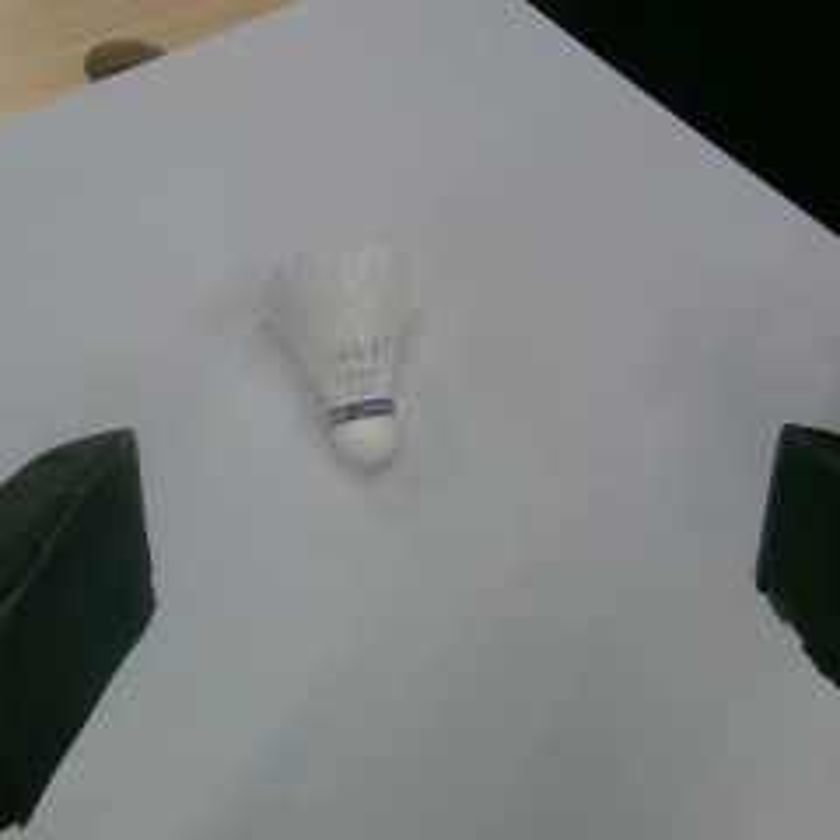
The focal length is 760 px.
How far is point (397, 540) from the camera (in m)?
0.29
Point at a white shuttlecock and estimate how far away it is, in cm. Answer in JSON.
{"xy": [337, 288], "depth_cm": 28.6}
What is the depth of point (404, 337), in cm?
34.2
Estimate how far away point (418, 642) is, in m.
0.28
